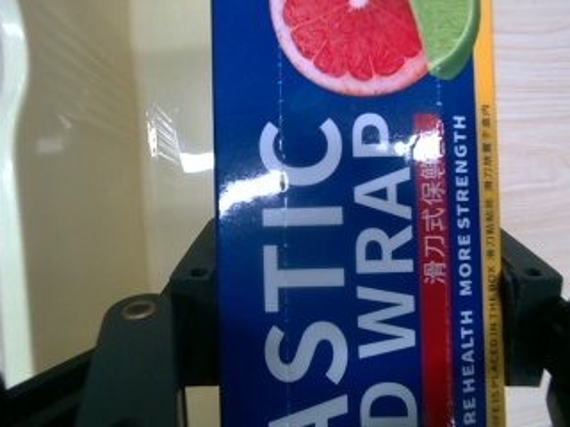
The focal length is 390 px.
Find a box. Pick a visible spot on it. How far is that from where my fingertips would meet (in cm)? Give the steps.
Where the fingertips would meet: at (341, 239), depth: about 11.4 cm
Box: at (357, 134), depth: about 6.9 cm
Ahead = object depth - fingertip depth = 6.9 - 11.4 = -4.5 cm
Right of the fingertips: about -0.1 cm
Down from the fingertips: about -2.2 cm
Total distance = sqrt(ahead^2 + right^2 + down^2) = sqrt((-4.5)^2 + (-0.1)^2 + (-2.2)^2) = 5.0 cm
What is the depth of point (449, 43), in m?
0.070
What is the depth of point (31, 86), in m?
0.159
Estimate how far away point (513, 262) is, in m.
0.075
